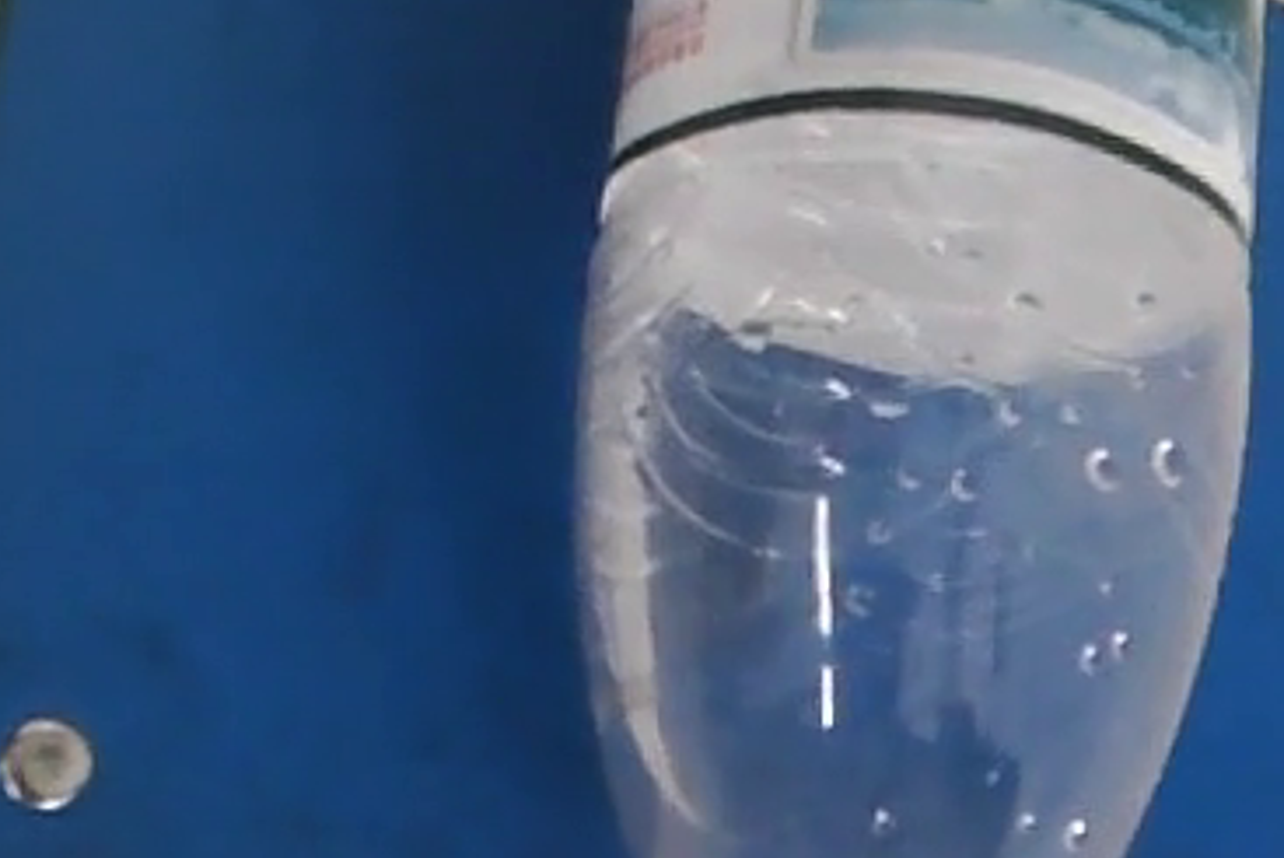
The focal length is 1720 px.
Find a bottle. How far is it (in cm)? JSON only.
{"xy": [918, 376], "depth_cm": 14.6}
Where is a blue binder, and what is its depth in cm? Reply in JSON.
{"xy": [225, 509], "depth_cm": 17.0}
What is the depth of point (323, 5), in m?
0.182
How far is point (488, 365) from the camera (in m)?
0.184
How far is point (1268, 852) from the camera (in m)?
0.229
